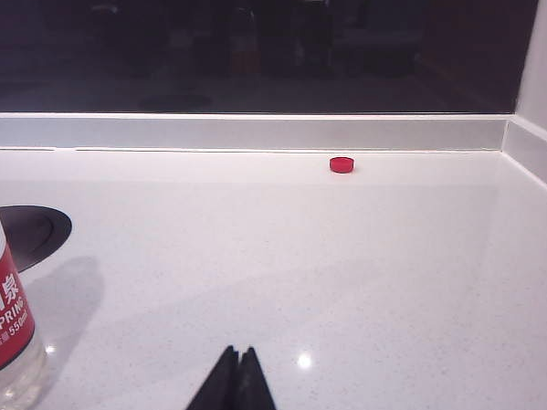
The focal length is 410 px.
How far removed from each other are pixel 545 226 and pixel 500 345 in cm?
20.5

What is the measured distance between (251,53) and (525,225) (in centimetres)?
42.8

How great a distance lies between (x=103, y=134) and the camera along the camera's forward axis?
653mm

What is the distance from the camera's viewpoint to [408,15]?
0.59m

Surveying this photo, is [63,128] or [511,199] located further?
[63,128]

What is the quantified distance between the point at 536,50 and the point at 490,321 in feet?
1.54

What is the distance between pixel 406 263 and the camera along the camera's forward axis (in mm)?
356

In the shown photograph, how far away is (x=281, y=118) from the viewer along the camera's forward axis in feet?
2.08

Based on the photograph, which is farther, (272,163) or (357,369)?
(272,163)

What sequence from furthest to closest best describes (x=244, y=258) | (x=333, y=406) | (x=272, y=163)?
(x=272, y=163) → (x=244, y=258) → (x=333, y=406)

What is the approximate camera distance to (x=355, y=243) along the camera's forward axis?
38.8 centimetres

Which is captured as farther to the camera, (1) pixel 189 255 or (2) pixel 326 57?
(2) pixel 326 57

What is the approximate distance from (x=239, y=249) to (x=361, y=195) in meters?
0.18

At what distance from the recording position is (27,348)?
217 millimetres

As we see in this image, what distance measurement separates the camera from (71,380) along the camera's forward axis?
24.8 centimetres

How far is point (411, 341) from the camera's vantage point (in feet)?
0.89

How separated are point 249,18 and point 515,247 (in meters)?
0.46

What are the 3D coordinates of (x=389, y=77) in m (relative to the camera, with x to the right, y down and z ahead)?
(0.175, -0.193, 0.623)

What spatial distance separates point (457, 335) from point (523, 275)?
0.350 feet

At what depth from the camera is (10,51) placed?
2.076 ft

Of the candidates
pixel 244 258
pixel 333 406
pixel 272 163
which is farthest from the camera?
pixel 272 163

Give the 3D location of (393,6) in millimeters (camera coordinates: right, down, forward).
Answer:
(169, -279, 584)

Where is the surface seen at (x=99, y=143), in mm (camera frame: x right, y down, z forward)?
(-272, -96, 660)
